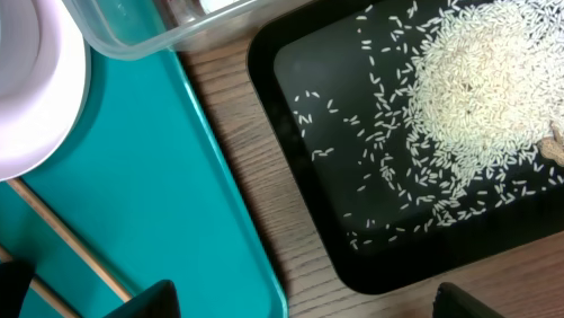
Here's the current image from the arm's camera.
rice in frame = YES.
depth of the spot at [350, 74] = 25 cm.
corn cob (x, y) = No corn cob in view.
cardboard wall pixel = Cardboard wall not found.
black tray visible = YES.
